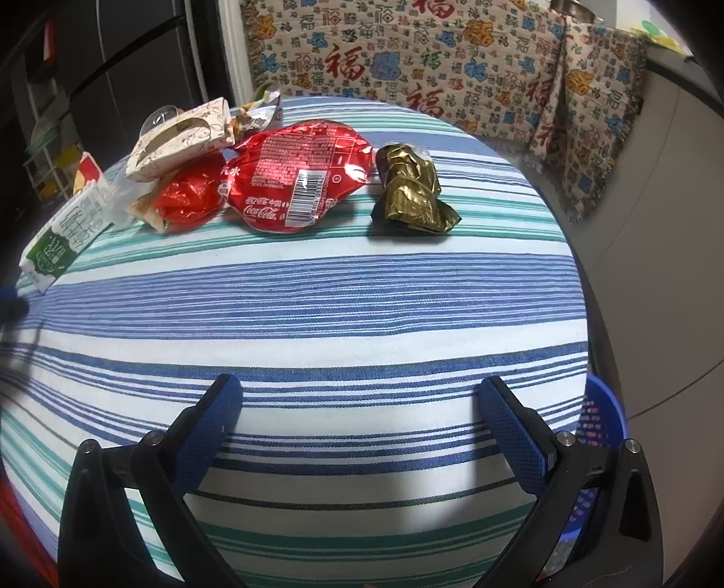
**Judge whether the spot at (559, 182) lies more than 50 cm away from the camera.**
Yes.

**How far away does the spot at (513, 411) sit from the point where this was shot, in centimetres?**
Maybe 8.0 cm.

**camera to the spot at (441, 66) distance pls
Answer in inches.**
Estimated at 23.9 in.

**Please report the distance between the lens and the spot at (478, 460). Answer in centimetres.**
About 9.5 cm from the camera.

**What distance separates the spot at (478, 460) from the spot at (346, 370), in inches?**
It comes to 2.7 in.

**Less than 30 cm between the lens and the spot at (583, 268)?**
No.

